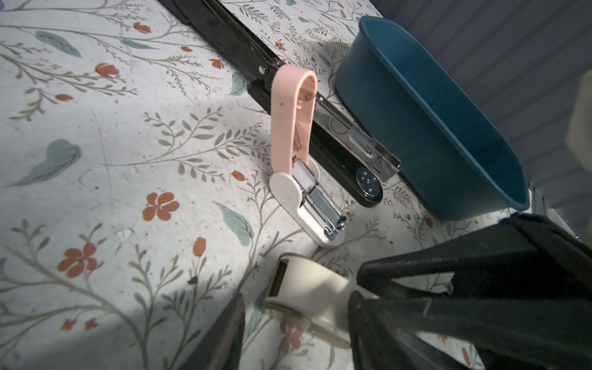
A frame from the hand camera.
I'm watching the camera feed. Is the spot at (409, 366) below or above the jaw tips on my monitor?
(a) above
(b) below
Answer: b
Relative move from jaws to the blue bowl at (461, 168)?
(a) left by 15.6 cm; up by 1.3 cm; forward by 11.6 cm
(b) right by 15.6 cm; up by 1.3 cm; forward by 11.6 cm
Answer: b
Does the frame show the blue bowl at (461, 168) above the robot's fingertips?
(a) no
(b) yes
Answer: b
